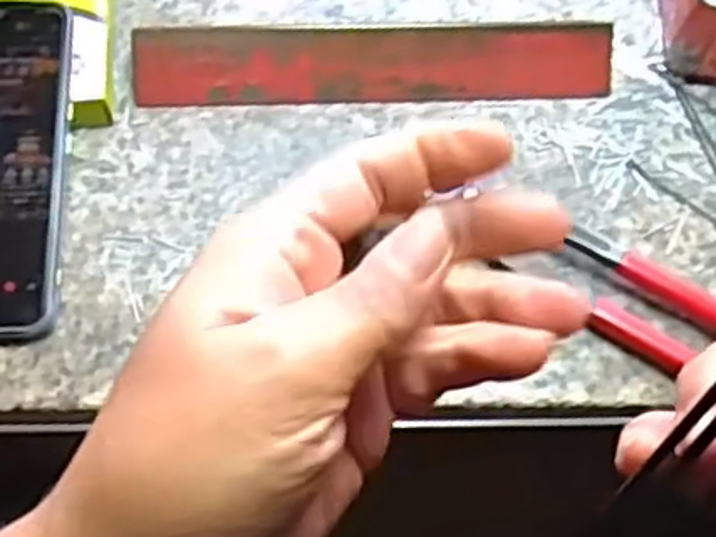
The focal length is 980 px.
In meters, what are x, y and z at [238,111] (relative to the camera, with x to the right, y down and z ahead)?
(-0.058, -0.076, 0.473)

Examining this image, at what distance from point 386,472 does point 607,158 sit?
1.848ft

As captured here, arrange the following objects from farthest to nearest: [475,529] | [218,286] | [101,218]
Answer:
[475,529], [101,218], [218,286]

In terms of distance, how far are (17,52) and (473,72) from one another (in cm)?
21.6

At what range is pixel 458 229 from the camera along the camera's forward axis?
0.250 metres

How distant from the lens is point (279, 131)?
469 millimetres

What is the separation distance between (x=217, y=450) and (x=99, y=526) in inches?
1.19

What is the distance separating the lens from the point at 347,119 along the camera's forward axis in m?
0.477

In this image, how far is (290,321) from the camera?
0.692 ft

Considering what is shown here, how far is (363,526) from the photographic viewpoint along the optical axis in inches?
38.34

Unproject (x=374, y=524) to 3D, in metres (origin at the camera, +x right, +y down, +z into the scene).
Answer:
(0.016, 0.249, 0.967)

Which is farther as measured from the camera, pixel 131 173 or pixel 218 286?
pixel 131 173

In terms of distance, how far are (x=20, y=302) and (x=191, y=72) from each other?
140 mm

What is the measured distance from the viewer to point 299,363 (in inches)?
7.90

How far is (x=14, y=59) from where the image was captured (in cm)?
44.1

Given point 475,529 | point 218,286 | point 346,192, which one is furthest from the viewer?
point 475,529

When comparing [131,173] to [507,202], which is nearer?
[507,202]

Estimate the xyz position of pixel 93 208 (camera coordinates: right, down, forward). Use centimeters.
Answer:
(-12.0, -2.7, 44.2)

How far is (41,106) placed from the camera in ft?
1.425

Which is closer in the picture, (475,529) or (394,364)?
(394,364)

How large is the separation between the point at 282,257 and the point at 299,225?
0.011 m

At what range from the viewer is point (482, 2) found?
52.9cm
